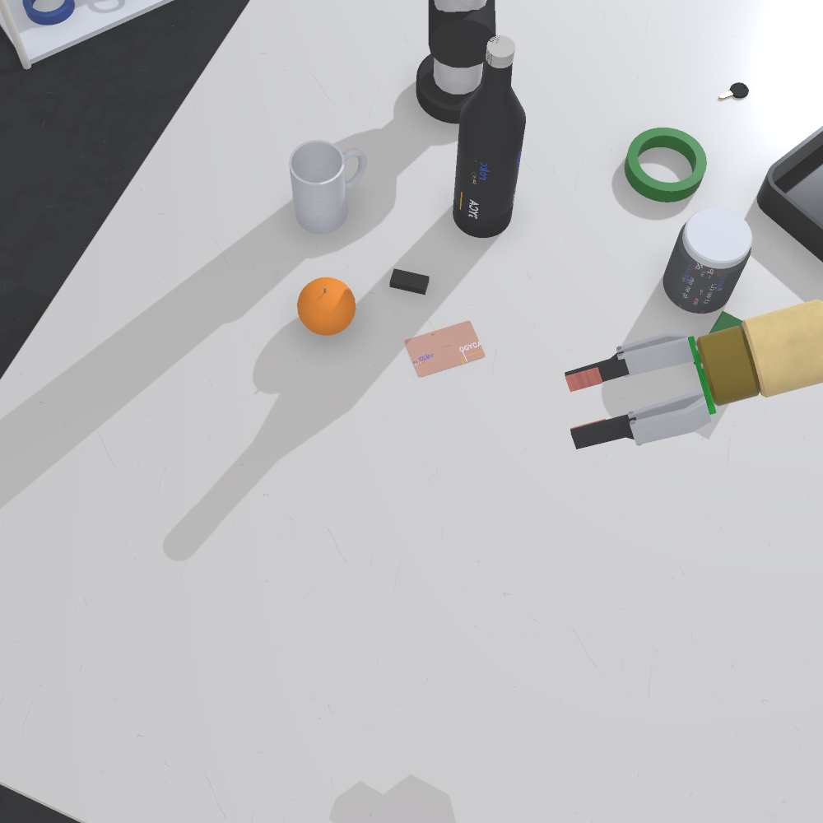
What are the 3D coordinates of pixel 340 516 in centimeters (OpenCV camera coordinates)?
(-8.1, 11.9, 134.5)

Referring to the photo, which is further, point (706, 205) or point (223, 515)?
point (706, 205)

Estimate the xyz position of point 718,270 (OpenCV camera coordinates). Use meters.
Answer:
(0.357, -0.164, 1.380)

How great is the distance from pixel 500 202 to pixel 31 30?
4.968ft

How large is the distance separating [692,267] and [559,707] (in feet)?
1.731

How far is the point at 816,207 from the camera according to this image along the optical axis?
153.7cm

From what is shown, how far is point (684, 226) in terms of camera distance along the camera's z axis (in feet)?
4.618

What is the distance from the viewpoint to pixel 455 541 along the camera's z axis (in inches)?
52.50

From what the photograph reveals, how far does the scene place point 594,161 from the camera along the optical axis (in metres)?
1.568

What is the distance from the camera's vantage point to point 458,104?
1.563 meters

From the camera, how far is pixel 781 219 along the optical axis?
1.517 metres

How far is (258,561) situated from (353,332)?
1.018 feet

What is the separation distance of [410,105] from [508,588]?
68.5 cm

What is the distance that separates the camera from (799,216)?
1486 mm

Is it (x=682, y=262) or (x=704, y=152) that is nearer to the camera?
(x=682, y=262)

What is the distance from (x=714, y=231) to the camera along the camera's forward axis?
4.540 feet

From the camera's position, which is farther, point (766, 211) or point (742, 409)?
point (766, 211)
